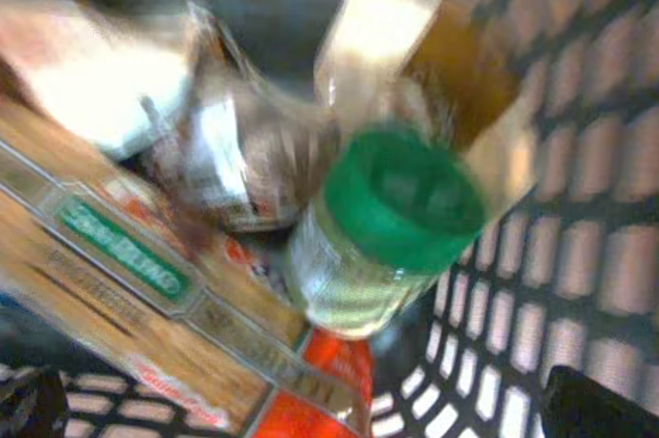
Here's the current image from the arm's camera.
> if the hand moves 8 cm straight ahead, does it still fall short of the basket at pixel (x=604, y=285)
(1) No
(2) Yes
1
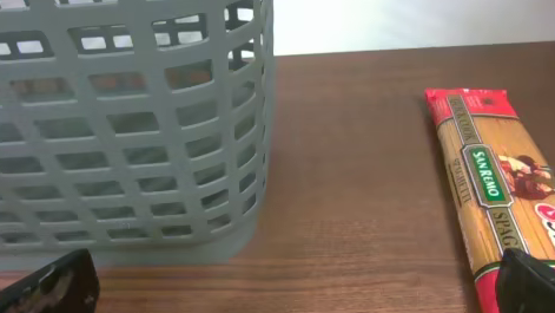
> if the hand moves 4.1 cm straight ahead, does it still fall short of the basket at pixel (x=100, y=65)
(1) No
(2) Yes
2
